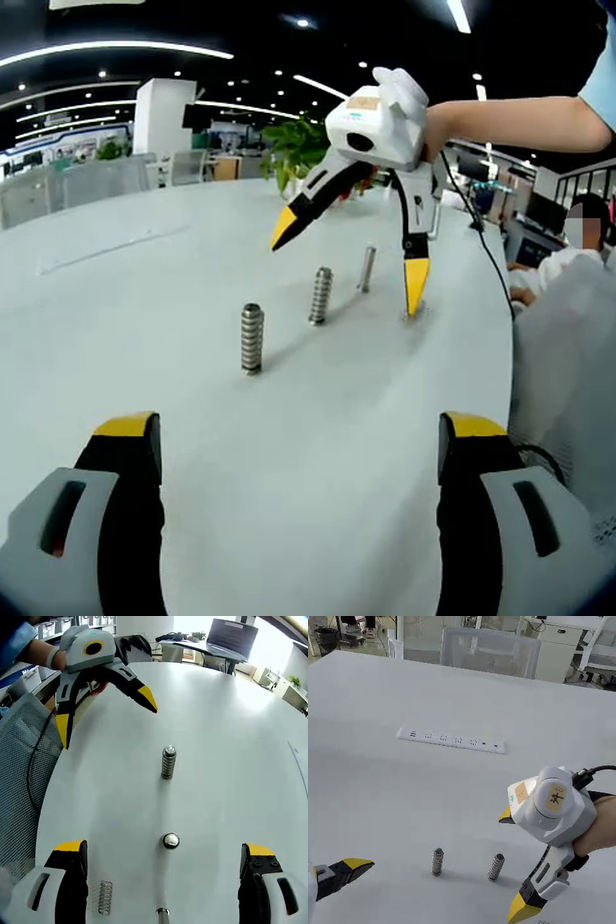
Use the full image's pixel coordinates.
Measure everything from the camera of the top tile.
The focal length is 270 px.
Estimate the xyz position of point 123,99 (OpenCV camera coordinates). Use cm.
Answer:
(-380.2, -437.5, 339.0)

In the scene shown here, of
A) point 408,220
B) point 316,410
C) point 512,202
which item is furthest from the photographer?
point 512,202

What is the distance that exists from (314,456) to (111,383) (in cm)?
16.1

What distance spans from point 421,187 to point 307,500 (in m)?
0.24

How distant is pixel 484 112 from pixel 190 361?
38.5 centimetres

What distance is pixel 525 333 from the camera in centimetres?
28.7

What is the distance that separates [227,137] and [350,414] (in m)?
6.58

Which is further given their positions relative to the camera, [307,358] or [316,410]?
[307,358]

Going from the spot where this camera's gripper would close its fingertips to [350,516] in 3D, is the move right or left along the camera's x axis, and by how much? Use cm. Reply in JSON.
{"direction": "right", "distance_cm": 2.8}

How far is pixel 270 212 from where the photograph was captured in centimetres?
65.0

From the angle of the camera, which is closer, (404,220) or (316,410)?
(316,410)

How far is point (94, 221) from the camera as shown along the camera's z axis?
50.0 cm

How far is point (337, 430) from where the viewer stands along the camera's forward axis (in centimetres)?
17.1

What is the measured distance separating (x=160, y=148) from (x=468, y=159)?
19.024 feet

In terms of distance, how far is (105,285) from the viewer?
0.28m

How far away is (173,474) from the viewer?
12.3 cm

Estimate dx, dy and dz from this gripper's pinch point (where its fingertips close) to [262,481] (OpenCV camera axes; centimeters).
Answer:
(-2.2, 4.6, 1.6)

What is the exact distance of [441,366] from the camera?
238 millimetres

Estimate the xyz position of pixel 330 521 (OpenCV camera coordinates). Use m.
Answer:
(0.014, 0.118, 0.116)

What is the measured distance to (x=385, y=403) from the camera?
19.6 cm

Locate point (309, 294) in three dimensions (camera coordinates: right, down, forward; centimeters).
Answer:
(0.2, -1.6, 32.2)

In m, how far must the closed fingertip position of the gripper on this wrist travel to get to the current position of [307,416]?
0.07

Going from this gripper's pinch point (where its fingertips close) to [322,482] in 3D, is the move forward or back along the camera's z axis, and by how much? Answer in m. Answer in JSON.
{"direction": "forward", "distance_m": 0.020}

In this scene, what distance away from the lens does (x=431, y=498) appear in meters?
0.13

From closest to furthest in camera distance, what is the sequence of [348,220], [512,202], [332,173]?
[332,173] → [348,220] → [512,202]

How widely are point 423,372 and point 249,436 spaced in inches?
6.37

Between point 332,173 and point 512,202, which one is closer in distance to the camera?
point 332,173
